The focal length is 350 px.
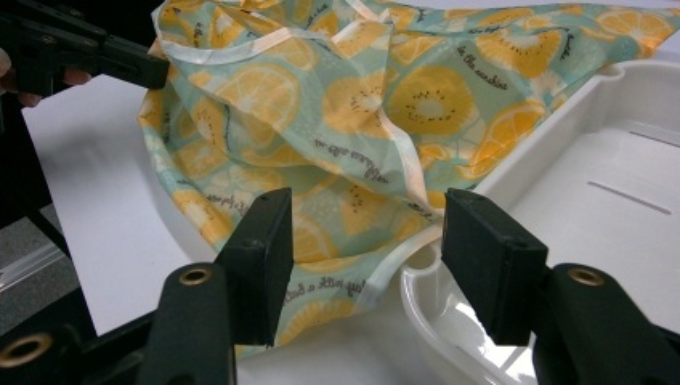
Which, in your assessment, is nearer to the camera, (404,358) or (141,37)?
(404,358)

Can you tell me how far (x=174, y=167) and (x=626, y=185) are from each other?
255 mm

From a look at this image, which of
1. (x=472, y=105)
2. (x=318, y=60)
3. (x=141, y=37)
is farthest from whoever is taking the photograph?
(x=141, y=37)

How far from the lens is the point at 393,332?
15.0 centimetres

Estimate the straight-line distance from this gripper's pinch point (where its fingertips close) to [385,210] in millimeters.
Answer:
47

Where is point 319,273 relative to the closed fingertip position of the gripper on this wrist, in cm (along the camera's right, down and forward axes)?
(-1.7, 2.6, 2.7)

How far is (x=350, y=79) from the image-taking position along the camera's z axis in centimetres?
16.7

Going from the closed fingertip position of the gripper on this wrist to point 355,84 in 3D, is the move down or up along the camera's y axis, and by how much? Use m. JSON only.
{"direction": "up", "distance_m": 0.058}

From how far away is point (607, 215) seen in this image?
17.0cm

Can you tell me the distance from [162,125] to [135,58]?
0.047m

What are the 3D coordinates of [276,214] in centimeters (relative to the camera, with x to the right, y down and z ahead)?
(-1.5, 0.5, 8.6)

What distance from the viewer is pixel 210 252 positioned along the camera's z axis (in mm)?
195

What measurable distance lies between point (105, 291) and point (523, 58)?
258 millimetres

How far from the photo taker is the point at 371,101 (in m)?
0.163

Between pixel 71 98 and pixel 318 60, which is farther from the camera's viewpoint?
pixel 71 98

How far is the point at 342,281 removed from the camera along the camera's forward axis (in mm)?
132

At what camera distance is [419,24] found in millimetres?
323

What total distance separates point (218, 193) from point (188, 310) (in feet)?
0.520

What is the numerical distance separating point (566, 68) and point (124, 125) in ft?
1.121

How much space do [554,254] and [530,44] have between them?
11.2 centimetres

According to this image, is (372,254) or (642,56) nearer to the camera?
(372,254)

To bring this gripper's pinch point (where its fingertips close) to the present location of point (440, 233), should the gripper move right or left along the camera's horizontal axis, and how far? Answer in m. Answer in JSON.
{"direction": "right", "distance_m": 0.030}

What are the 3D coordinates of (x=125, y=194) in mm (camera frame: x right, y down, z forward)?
(-149, 2, 242)

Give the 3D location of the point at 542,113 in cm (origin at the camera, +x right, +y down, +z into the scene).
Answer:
(10.3, -4.0, 17.5)

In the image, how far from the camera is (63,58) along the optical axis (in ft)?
0.699

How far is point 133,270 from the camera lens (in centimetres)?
19.5

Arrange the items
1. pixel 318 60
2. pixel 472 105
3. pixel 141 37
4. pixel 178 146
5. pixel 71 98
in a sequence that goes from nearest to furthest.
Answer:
1. pixel 318 60
2. pixel 472 105
3. pixel 178 146
4. pixel 71 98
5. pixel 141 37
